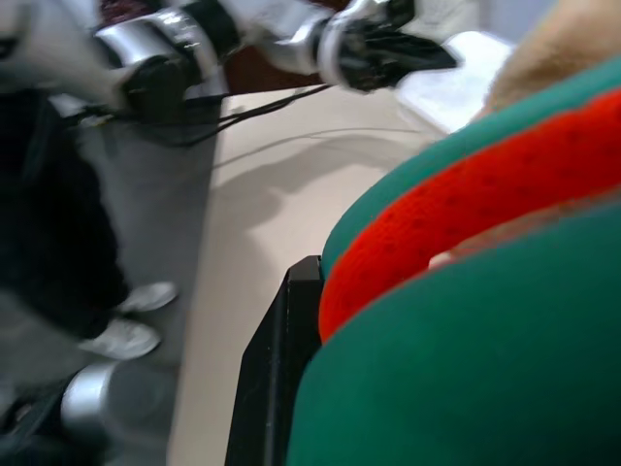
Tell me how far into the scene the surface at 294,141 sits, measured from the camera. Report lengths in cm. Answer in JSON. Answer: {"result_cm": 43.7}
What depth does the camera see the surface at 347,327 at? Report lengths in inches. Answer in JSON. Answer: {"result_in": 2.5}
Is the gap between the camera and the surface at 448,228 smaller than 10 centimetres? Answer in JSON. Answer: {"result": true}
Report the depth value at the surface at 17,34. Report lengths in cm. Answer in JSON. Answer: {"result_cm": 25.9}
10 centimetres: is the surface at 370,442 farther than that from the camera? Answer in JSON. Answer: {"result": false}
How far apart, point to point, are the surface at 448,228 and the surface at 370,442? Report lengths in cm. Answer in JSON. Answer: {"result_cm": 3.5}
